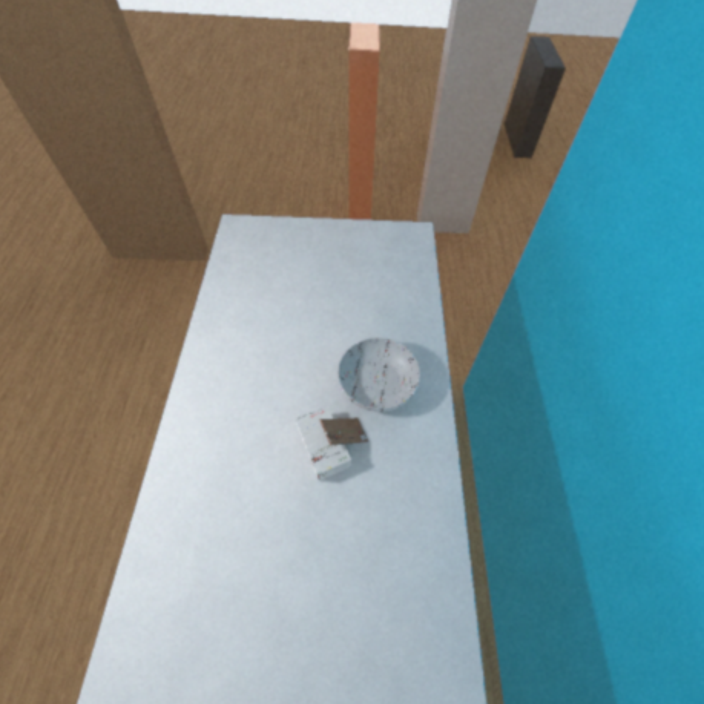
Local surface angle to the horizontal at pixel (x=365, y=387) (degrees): 1
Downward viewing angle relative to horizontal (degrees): 57
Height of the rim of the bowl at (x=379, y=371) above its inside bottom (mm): 42
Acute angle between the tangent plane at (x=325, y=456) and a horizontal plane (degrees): 0
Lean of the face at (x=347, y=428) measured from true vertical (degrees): 51
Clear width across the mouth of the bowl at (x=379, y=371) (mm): 156
